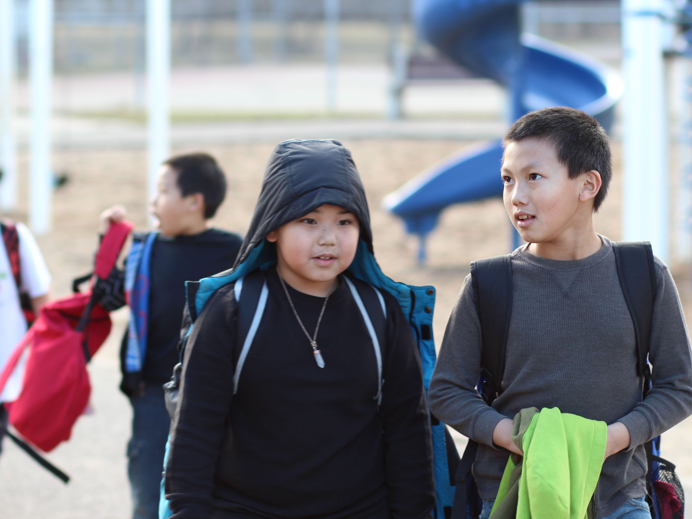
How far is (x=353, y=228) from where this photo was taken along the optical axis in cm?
488

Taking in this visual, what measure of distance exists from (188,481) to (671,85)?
52.5ft

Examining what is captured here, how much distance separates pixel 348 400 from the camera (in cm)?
484

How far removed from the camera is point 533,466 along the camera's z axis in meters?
4.27

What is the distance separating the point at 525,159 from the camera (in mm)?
4635

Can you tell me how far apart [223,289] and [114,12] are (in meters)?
58.4

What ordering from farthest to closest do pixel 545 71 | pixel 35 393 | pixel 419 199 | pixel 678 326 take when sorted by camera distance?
pixel 545 71
pixel 419 199
pixel 35 393
pixel 678 326

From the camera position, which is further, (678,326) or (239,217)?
(239,217)

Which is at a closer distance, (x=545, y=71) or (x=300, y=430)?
(x=300, y=430)

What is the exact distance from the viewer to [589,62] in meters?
28.7

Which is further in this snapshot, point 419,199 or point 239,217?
point 239,217

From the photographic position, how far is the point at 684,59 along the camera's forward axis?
20.2 metres

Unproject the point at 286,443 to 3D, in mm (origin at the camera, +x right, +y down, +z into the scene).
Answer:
(-145, 446, 4793)

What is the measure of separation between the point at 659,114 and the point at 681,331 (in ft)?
43.0

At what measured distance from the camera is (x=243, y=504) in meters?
4.79

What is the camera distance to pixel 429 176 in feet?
71.5

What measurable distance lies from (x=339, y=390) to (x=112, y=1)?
63247mm

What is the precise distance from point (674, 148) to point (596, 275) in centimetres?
3445

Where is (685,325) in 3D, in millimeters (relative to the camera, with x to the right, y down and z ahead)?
(806, 157, 4717)

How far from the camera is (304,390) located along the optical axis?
479 cm

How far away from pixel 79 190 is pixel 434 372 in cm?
2605

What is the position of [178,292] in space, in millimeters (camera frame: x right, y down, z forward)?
(-590, 116, 6953)

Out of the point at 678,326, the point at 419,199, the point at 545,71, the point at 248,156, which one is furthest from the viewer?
the point at 248,156
